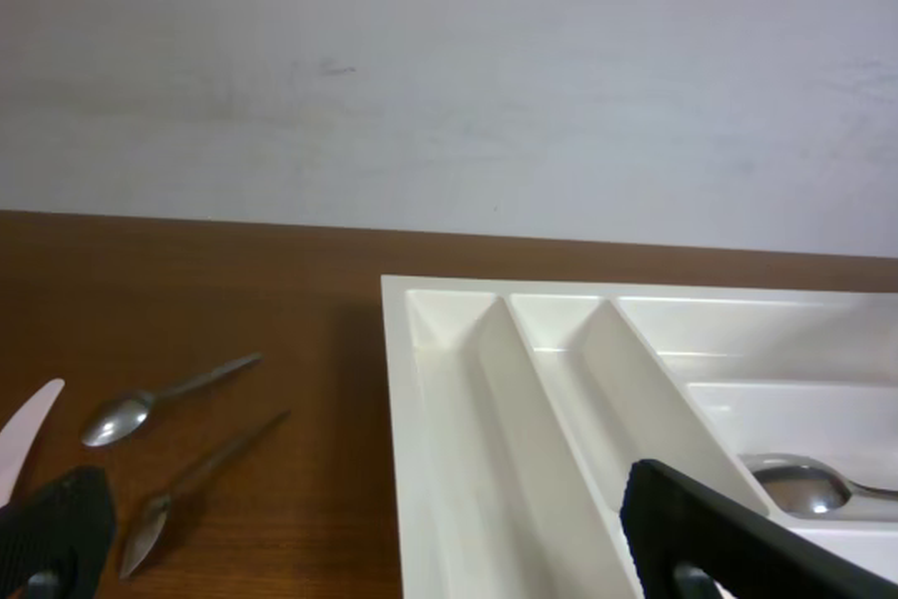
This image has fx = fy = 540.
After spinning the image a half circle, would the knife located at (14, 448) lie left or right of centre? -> right
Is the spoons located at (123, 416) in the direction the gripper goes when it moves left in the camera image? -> yes
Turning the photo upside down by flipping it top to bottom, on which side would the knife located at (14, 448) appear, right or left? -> left
